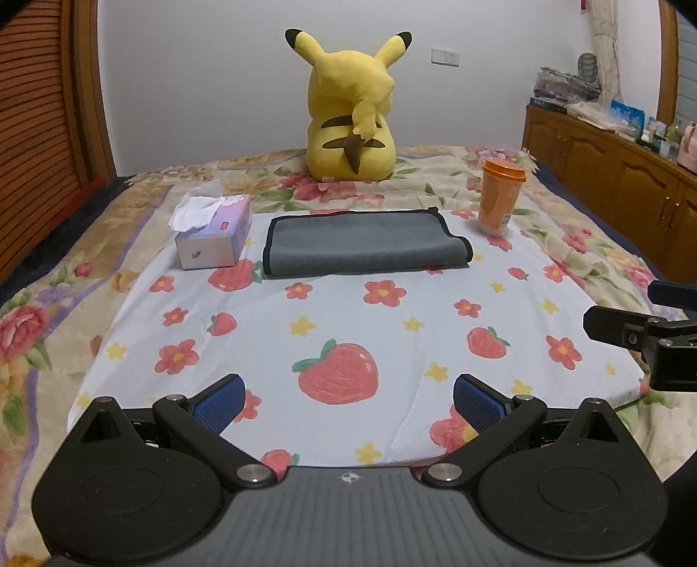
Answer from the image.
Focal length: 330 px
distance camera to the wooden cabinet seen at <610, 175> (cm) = 105.9
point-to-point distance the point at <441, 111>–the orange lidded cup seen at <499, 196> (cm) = 145.6
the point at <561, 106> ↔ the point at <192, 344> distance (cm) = 200.8
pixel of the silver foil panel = Silver foil panel not visible
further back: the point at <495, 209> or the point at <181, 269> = point at <495, 209>
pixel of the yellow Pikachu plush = <353, 109>
